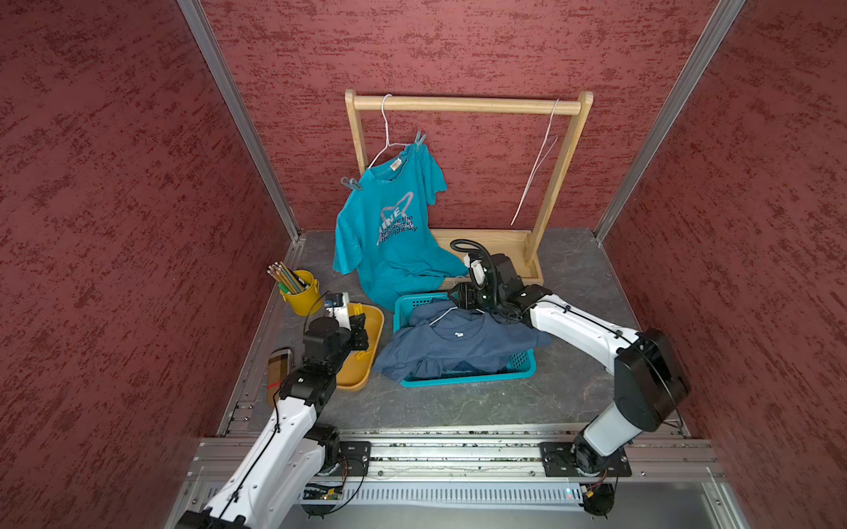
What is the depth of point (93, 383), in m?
0.528
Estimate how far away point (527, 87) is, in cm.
84.8
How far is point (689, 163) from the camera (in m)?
0.843
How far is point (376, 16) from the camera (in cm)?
72.7
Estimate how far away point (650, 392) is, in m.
0.453
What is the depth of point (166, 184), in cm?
66.7
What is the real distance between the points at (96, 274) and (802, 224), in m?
1.240
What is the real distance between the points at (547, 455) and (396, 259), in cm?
67.8
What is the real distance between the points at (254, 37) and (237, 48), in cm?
5.7
